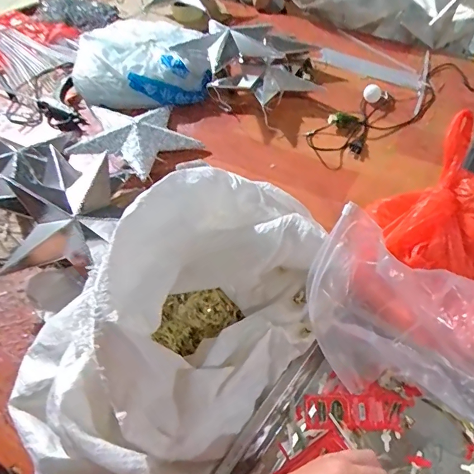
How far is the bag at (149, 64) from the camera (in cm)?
98.9
